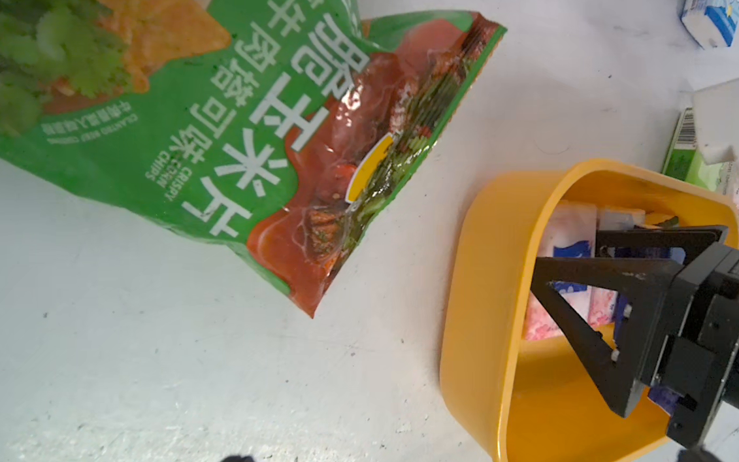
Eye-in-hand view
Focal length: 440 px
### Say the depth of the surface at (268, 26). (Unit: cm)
Roughly 12.2 centimetres from the viewpoint.

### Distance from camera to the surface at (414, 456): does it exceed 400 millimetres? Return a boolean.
false

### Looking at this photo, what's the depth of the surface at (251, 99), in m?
0.129 metres.

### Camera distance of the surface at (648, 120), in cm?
That's 30.8 centimetres.

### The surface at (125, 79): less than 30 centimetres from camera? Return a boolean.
true

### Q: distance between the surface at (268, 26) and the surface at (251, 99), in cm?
Around 1.9 centimetres.

